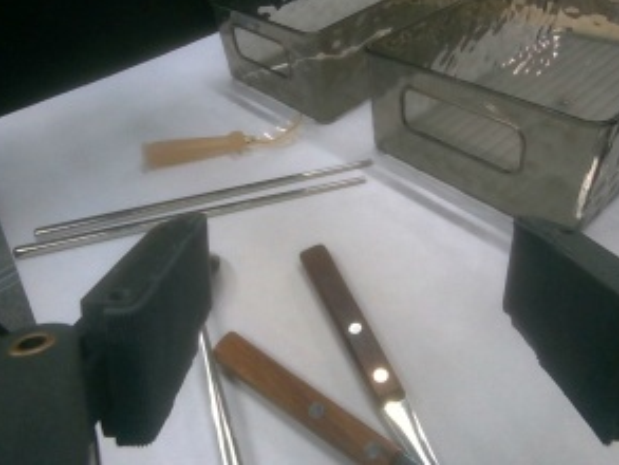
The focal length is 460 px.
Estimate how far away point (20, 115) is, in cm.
47.0
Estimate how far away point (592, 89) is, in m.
0.354
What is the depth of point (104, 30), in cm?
113.0
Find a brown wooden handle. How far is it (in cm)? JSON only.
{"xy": [317, 413], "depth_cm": 18.9}
